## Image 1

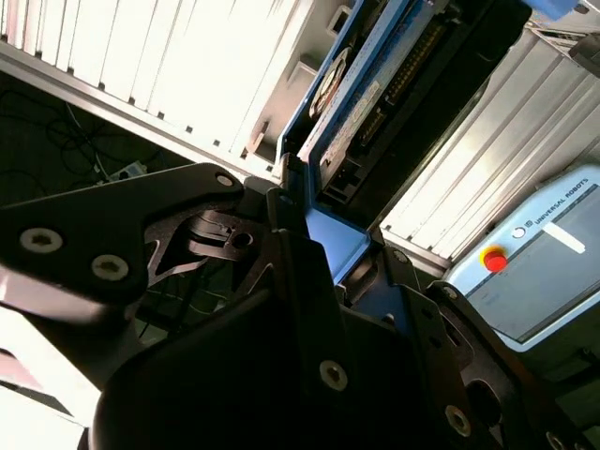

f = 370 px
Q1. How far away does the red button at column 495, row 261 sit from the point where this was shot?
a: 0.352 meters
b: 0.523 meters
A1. b: 0.523 meters

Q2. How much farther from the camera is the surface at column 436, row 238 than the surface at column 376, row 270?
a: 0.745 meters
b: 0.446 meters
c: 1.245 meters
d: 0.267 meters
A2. b: 0.446 meters

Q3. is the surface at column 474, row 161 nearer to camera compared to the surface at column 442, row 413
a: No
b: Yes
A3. a: No

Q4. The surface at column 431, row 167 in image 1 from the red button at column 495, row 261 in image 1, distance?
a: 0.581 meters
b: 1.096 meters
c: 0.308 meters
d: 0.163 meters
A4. d: 0.163 meters

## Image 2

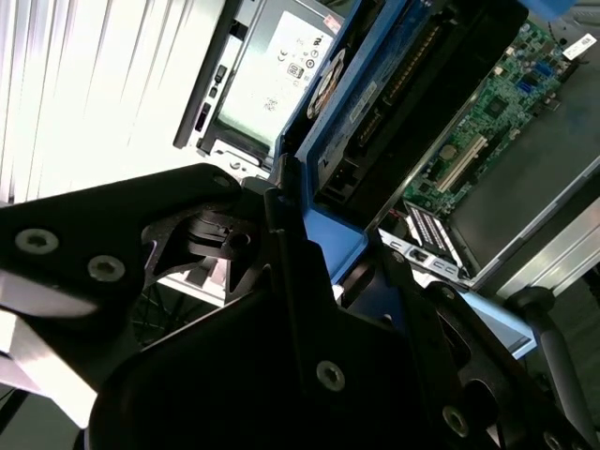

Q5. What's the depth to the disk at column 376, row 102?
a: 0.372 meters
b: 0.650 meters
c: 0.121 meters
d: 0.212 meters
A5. c: 0.121 meters

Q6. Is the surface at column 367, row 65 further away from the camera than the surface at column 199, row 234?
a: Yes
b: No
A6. a: Yes

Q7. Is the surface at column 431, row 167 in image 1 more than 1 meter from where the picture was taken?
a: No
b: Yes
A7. a: No

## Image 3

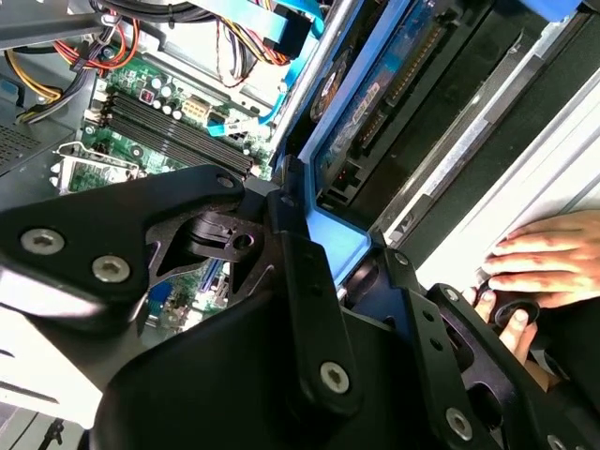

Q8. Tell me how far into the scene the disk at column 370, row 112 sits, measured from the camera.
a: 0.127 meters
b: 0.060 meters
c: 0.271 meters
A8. a: 0.127 meters

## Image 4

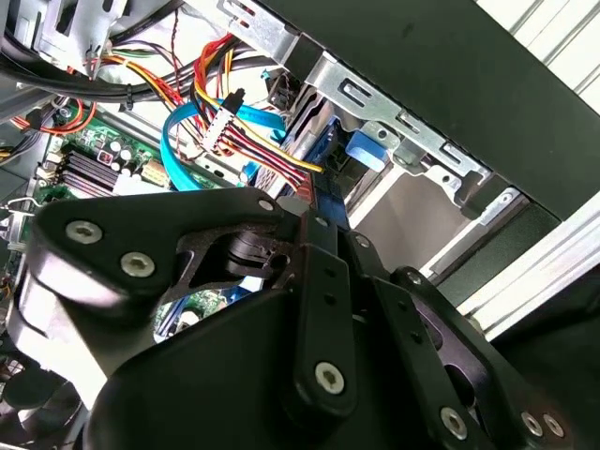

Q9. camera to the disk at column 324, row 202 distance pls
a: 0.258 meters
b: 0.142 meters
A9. b: 0.142 meters

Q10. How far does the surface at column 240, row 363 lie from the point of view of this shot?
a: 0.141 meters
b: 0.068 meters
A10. b: 0.068 meters

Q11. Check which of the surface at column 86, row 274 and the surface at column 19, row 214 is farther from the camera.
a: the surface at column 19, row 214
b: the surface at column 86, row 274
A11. a: the surface at column 19, row 214

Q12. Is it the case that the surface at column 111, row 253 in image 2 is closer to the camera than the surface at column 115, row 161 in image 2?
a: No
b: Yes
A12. b: Yes

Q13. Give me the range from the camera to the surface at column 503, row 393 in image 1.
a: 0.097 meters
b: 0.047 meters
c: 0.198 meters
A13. a: 0.097 meters

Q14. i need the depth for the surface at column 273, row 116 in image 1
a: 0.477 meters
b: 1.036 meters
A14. a: 0.477 meters

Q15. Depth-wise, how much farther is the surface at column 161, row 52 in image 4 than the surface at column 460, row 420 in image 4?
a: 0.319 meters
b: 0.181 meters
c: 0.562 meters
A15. b: 0.181 meters

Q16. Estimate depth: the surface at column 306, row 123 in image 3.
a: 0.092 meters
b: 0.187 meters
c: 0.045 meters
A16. b: 0.187 meters

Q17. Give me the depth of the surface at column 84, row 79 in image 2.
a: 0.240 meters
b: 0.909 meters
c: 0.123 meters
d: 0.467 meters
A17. d: 0.467 meters

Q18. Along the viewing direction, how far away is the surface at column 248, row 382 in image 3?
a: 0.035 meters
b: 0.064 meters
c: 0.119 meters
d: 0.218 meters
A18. b: 0.064 meters

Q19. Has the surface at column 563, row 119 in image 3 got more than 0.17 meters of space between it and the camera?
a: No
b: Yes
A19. b: Yes

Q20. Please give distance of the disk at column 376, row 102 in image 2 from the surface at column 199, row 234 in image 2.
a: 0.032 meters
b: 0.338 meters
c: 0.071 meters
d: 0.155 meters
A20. c: 0.071 meters

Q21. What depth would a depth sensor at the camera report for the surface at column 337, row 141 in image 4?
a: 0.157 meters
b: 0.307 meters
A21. a: 0.157 meters

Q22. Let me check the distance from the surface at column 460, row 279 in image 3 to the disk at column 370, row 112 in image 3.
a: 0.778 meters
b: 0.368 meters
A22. b: 0.368 meters

